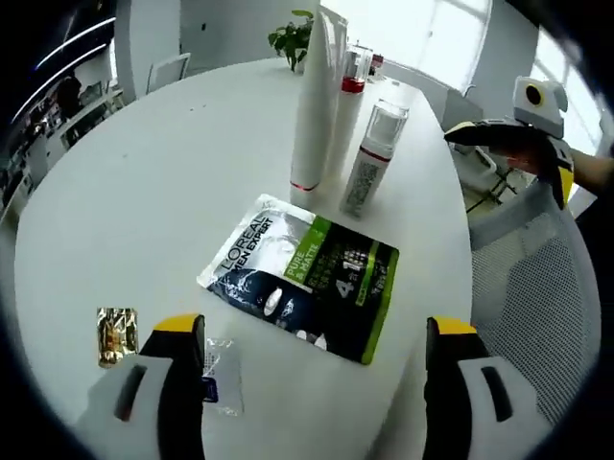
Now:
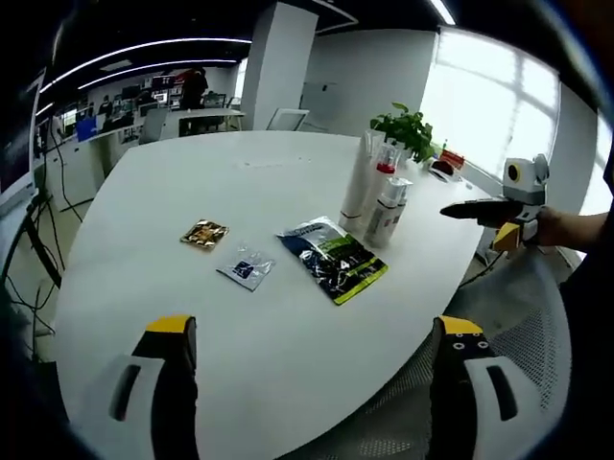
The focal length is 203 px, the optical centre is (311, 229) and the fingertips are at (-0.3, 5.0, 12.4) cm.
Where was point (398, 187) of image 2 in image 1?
[397, 120]
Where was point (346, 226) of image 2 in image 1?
[308, 203]
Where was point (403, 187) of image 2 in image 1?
[402, 119]
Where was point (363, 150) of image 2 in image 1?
[323, 58]
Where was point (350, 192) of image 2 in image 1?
[306, 141]
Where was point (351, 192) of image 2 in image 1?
[308, 141]
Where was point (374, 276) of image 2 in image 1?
[389, 278]
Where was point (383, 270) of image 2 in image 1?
[394, 260]
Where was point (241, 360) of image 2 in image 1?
out of view
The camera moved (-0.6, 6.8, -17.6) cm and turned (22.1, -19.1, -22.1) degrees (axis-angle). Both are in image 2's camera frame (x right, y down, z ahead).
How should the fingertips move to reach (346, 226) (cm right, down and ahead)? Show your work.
Match in image 1: (308, 203)
Lens distortion: small
With the camera's turn undone = (308, 203) rotated by (-22.1, 19.1, 22.1) degrees = (373, 297)
Disparity in y = 297 - 226 = 71 px
Pixels from centre = 297 - 229 = 68 px
Depth = (focal length × move down - pixels from centre × move ahead) / disparity = (203 × 6.8 - 68 × (-17.6)) / 71 = (1380.4 - (-1196.8)) / 71 = 2577.2 / 71 = 36.3 cm
Right of the camera = (x - centre x) × depth / focal length = (346 - 311) × 36.3 / 203 = 6.3 cm
Down from the camera = (y - centre y) × depth / focal length = (226 - 229) × 36.3 / 203 = -0.5 cm
Offset = (right, down, depth) - fingertips = (6.3, -0.5, 36.3) - (-0.3, 5.0, 12.4) = (6.6, -5.5, 23.9) cm
Between the fingers? no
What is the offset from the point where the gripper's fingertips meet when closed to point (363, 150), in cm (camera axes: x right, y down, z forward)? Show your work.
Match in image 1: (323, 58)
Lens distortion: large, but it mostly cancels out here
With the camera's turn undone = (323, 58) rotated by (-22.1, 19.1, 22.1) degrees = (430, 177)
Disparity in x = 430 - 363 = 67 px
Pixels from centre = 430 - 311 = 119 px
Depth = (focal length × move right - pixels from centre × move ahead) / disparity = (203 × (-0.6) - 119 × (-17.6)) / 67 = (-121.8 - (-2094.4)) / 67 = 1972.6 / 67 = 29.4 cm
Right of the camera ≈ 8.1 cm
Down from the camera ≈ -12.3 cm
Offset = (right, down, depth) - fingertips = (8.1, -12.3, 29.4) - (-0.3, 5.0, 12.4) = (8.4, -17.3, 17.0) cm
Between the fingers? no
